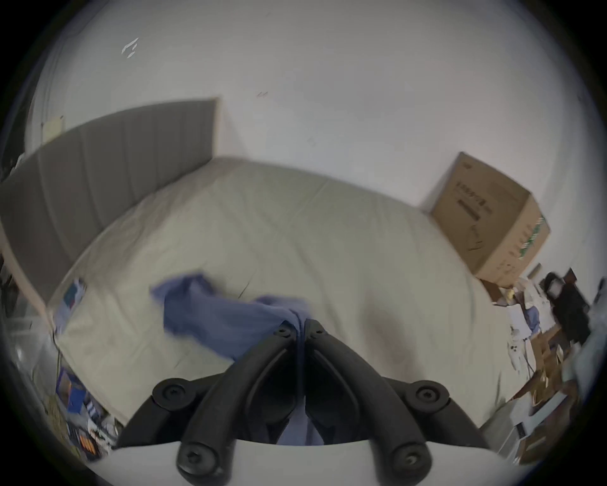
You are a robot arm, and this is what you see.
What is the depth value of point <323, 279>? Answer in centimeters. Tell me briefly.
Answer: In this image, the depth of point <323, 279> is roughly 41.6 centimetres.
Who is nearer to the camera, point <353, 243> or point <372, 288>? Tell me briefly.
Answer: In the comparison between point <353, 243> and point <372, 288>, the closer to the camera is point <372, 288>.
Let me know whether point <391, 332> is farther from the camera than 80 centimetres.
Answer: no
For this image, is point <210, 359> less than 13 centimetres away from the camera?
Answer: no
